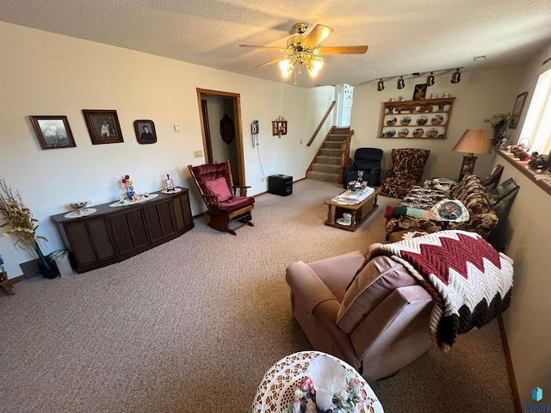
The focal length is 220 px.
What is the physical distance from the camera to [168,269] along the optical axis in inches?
97.2

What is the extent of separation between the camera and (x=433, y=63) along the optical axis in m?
3.49

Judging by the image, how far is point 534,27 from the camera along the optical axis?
217 cm

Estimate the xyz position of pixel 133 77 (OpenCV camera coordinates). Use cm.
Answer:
(-185, -168, 279)

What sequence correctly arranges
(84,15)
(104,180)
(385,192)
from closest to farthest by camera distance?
(84,15), (104,180), (385,192)

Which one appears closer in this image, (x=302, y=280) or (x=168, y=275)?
(x=302, y=280)

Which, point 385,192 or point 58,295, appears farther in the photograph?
point 385,192

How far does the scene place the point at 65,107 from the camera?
7.74 ft

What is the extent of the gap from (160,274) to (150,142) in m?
1.88

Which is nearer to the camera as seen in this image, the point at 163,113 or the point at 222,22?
the point at 222,22

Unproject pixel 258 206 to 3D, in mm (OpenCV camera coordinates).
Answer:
(-346, -9, 4434)

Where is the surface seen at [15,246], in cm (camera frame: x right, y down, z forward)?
(-277, 43, 230)

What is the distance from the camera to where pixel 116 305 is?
6.48 ft

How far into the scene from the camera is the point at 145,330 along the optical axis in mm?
1718

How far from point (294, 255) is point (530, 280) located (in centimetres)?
192

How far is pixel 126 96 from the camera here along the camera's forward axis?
278 centimetres

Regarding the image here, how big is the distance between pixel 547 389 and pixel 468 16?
279cm

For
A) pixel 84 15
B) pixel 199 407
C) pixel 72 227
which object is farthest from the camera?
pixel 72 227

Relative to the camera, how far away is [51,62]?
7.27 ft

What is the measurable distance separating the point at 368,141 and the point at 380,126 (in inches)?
16.8

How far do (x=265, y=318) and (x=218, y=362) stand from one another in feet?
1.53

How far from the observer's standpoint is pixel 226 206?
3176mm

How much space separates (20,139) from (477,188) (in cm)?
497
